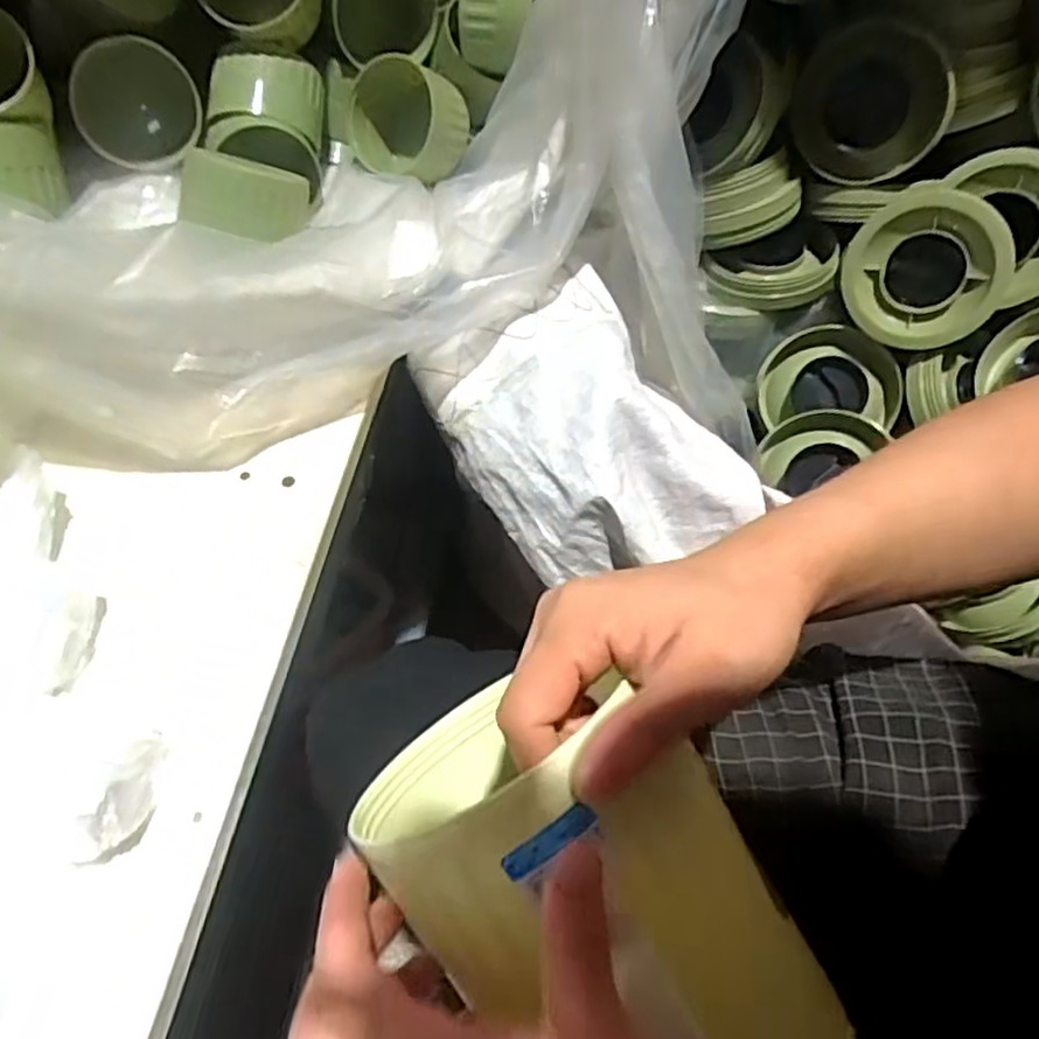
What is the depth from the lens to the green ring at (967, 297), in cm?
70.2
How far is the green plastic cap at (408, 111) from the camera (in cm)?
69.4
